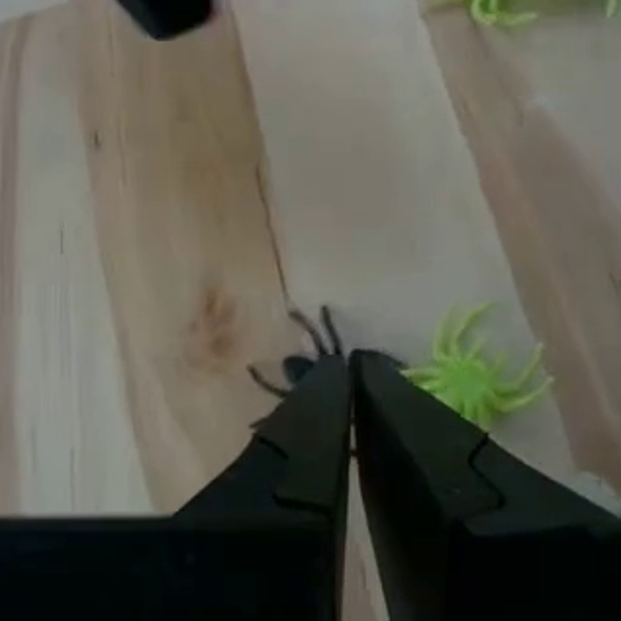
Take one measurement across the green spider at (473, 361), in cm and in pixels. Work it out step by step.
Real size ≈ 2.2 cm
Edges: (437, 334), (527, 403)
Size in the image = √((527 − 437)² + (403 − 334)²) = 113 px
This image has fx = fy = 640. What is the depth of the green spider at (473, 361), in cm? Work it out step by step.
Depth = focal length × real size / size in the image = 640 × 2.2 / 113 = 12.5 cm
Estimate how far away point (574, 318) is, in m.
0.126
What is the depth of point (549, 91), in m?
0.139
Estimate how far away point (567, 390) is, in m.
0.122
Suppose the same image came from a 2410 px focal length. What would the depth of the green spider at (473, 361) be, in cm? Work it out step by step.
Depth = focal length × real size / size in the image = 2410 × 2.2 / 113 = 46.9 cm
